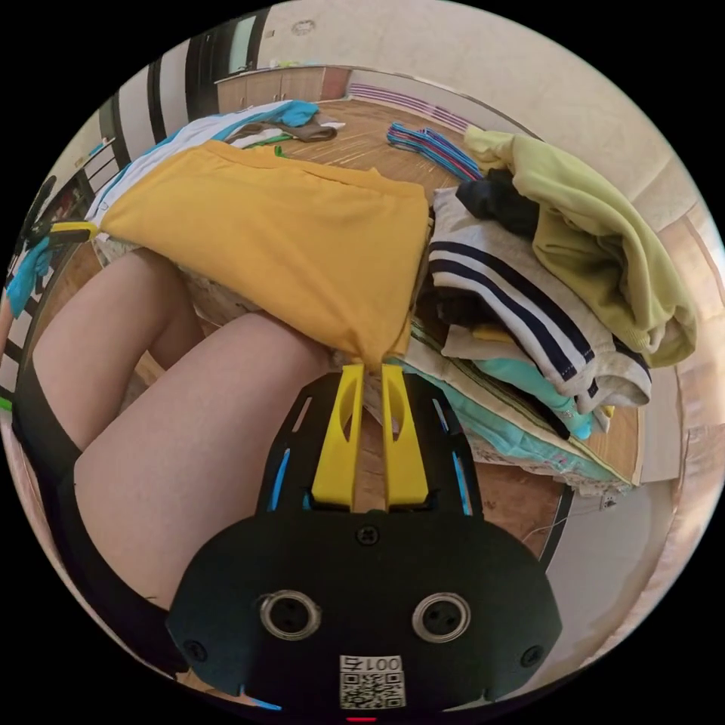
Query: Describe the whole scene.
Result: In a fisheye view of a room, a black gripper with yellow fingers pinches a yellow-orange garment, and another yellow-tipped gripper is at the garment's far left corner. To the right is a pile of clothes, including a yellow-green item and a light one with dark stripes, with a bundle of blue and red hangers behind. A person's bare legs are at the left, and there are pale walls and some wooden cabinets in the background.
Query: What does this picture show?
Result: A gripper with yellow fingers holds one edge of a yellow-orange garment, with piles of clothes around it and a person's bare legs at the left.
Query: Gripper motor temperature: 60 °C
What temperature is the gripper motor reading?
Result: 60 °C
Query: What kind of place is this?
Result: A room inside a home
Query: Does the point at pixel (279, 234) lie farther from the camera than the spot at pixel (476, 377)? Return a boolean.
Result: False
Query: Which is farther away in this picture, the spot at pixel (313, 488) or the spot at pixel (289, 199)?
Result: The spot at pixel (289, 199).
